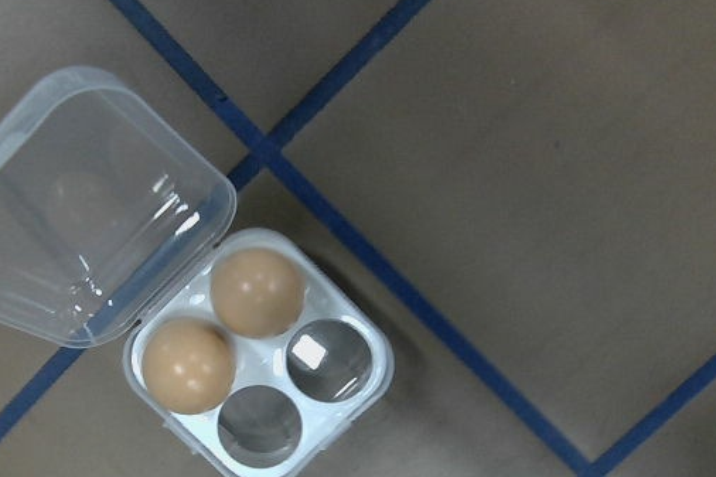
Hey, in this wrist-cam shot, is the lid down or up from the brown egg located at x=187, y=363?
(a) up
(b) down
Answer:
(a)
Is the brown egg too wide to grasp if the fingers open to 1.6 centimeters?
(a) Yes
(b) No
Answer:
(a)
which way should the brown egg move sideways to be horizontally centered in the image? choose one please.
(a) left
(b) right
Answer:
(b)
